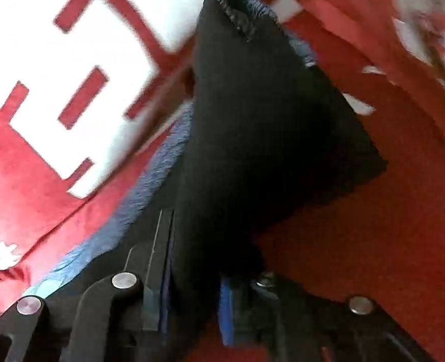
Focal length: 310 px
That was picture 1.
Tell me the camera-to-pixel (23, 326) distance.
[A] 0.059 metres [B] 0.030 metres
[A]
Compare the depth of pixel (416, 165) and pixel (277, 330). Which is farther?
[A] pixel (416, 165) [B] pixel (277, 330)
[A]
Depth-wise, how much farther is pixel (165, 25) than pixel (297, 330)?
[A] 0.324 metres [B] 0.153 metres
[B]
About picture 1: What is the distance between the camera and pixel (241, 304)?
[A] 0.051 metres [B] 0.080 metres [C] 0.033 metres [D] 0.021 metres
[B]
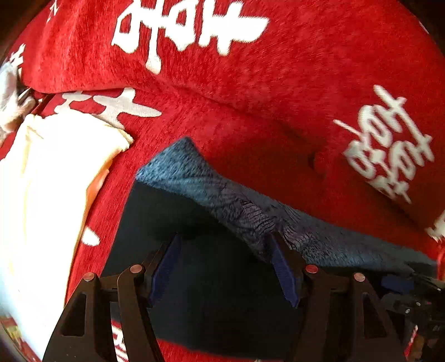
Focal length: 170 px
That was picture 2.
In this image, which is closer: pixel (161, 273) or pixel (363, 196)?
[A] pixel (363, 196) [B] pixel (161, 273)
[B]
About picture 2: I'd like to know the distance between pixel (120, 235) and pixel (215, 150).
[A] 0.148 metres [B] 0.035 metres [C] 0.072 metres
[A]
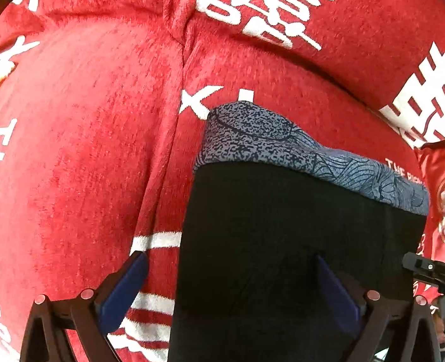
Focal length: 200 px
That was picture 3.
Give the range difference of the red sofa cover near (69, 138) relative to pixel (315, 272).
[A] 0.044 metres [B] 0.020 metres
[A]
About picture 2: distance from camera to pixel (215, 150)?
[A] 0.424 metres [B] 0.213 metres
[B]
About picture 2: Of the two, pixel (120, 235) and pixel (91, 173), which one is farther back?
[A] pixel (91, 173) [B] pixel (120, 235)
[A]
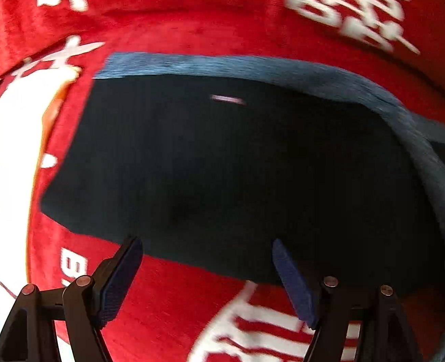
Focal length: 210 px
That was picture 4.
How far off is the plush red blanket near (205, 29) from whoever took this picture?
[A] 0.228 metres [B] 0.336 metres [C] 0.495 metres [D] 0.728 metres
[A]
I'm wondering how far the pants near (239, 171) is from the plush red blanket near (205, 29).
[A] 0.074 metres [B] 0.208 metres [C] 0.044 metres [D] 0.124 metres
[B]
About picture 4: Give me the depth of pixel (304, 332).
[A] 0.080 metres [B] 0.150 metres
[B]
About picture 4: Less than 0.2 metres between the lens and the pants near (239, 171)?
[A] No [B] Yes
[B]
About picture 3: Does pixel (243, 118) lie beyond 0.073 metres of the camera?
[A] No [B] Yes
[B]
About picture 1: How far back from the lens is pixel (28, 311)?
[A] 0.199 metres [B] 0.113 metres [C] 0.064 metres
[C]
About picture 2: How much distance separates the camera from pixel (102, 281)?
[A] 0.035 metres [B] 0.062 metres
[B]
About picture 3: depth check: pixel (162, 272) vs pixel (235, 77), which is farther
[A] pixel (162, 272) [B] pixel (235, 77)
[B]
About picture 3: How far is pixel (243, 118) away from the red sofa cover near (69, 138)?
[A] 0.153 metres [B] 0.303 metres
[A]
